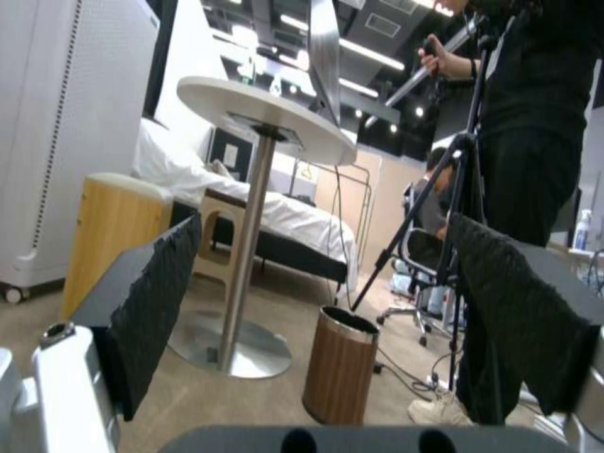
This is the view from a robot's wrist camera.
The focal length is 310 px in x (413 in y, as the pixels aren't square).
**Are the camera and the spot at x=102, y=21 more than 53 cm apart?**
yes

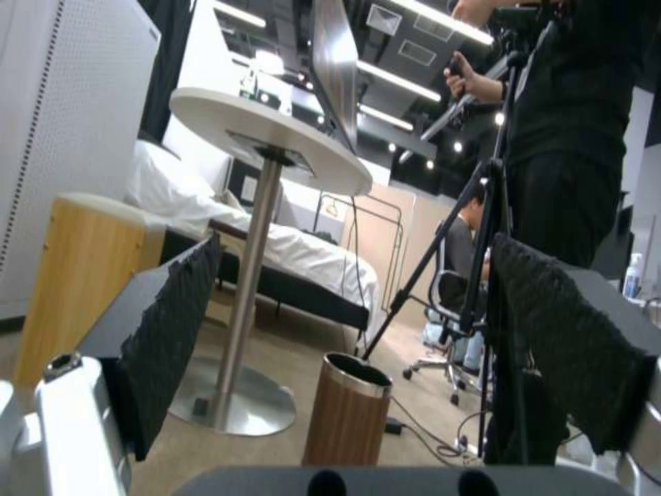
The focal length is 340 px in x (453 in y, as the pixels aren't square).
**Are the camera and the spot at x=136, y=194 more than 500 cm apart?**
no

